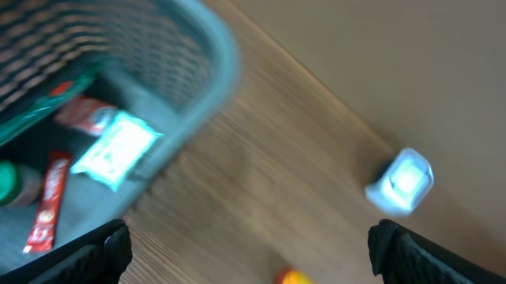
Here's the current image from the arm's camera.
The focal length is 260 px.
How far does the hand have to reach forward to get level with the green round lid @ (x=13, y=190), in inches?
The green round lid @ (x=13, y=190) is 7.7 in ahead.
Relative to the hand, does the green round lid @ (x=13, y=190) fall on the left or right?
Left, as far as I can tell.
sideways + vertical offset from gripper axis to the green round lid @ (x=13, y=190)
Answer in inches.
In gripper coordinates, pointing the fingers straight at the green round lid @ (x=13, y=190) calls for a shift of 12.2 in to the left and 5.0 in down.
